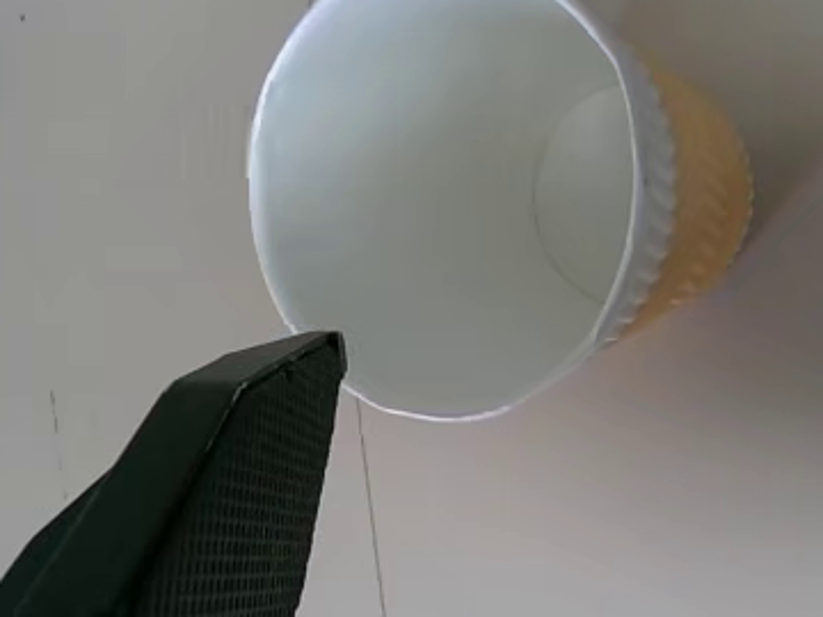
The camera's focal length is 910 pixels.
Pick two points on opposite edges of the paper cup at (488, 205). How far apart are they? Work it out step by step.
True size ≈ 7.6 cm
Edge pixels: (301, 18), (618, 334)
Size in pixels = sqrt((618 - 301)^2 + (334 - 18)^2) = 448 px
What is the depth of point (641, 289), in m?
0.146
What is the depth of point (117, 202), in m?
0.332
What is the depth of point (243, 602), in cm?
7.4
